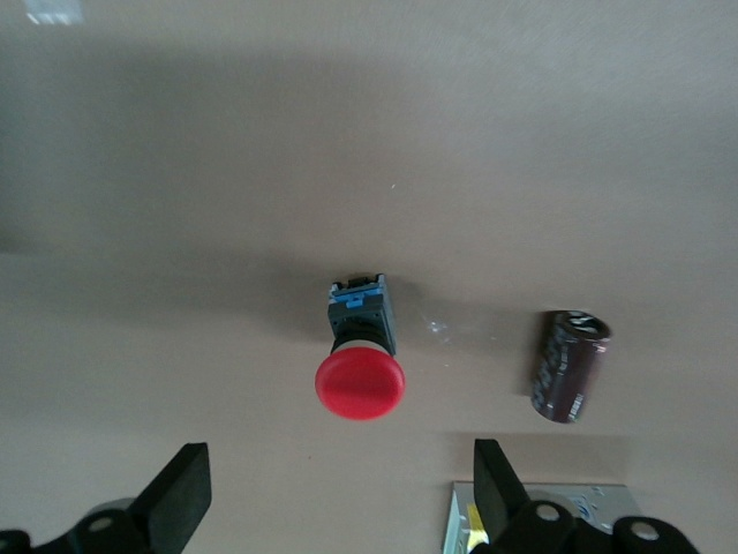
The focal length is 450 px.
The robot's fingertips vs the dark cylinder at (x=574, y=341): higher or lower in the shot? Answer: Lower
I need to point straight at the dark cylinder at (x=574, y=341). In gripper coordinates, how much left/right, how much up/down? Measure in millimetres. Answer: Right by 121mm / up by 23mm
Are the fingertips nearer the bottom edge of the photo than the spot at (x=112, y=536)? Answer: No
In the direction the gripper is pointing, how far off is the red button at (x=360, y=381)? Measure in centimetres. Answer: 2.7cm
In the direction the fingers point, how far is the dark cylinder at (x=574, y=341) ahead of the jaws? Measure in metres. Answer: 0.082m
